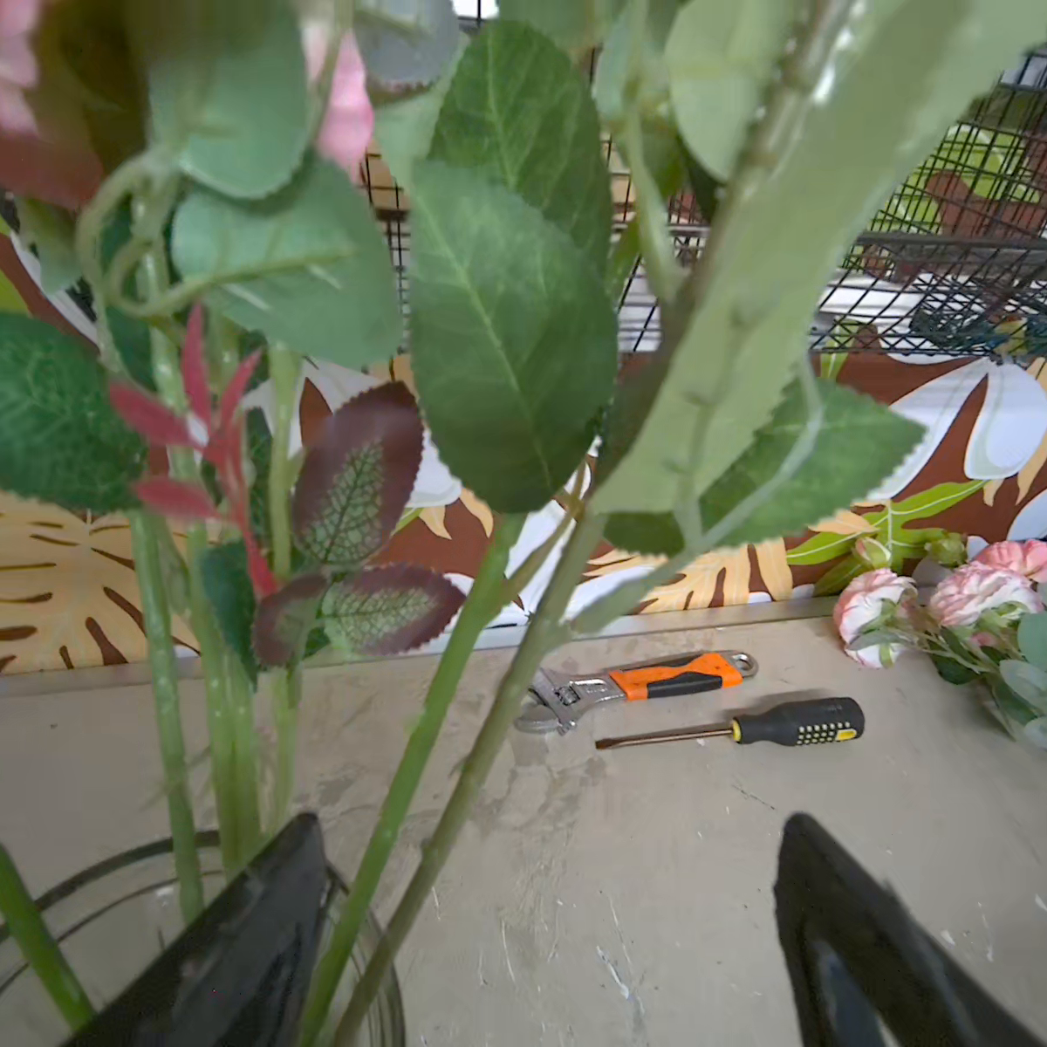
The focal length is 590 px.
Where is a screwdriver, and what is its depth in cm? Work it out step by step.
Pixel: (810, 721)
Endpoints: (596, 742), (863, 716)
Apparent size = sqrt((863 - 596)^2 + (742 - 716)^2) = 268 px
Physical size: about 19.0 cm
Distance from the camera = focal length * physical size / apparent size = 590 * 19.0 / 268 = 41.8 cm
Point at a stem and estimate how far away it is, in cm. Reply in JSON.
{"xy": [489, 594], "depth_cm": 10.7}
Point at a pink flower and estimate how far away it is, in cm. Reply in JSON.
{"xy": [984, 586], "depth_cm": 44.2}
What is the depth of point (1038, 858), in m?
0.374
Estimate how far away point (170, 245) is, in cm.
8.2
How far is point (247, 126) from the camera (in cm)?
7.0
